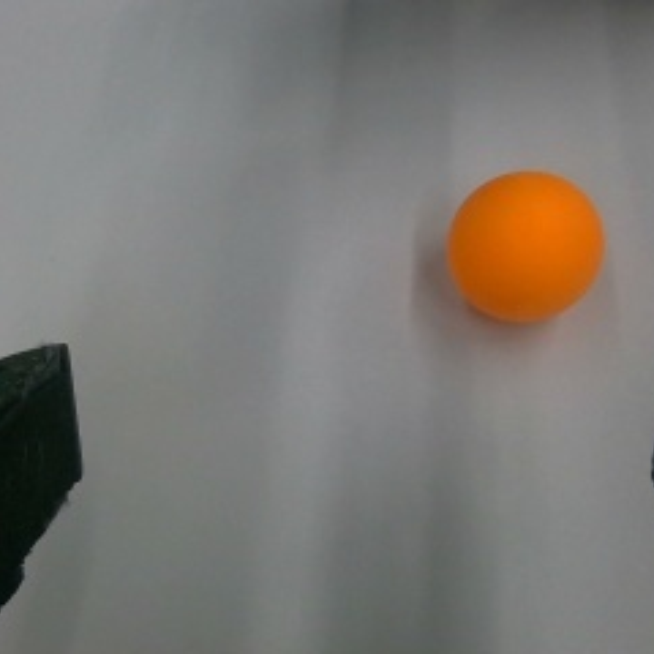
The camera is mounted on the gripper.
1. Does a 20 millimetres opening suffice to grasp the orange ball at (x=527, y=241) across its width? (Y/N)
N
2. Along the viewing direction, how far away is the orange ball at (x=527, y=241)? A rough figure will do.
roughly 144 millimetres
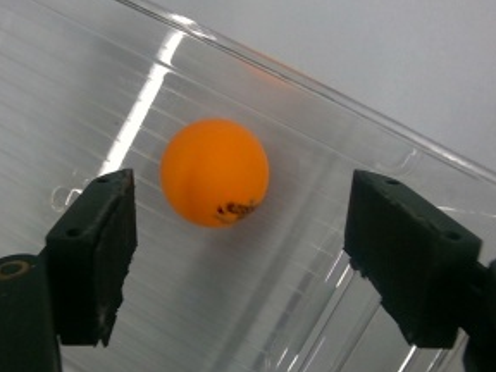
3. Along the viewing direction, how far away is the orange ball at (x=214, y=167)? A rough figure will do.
roughly 127 millimetres
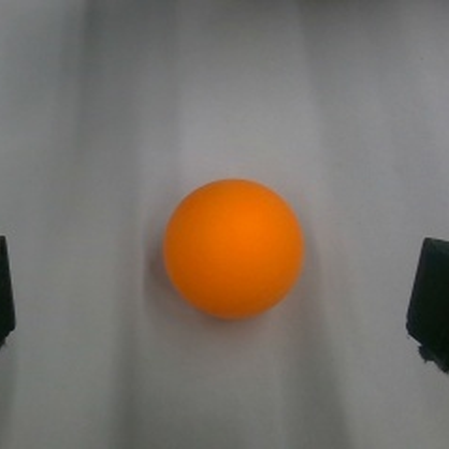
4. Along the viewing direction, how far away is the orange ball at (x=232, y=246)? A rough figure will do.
roughly 104 millimetres
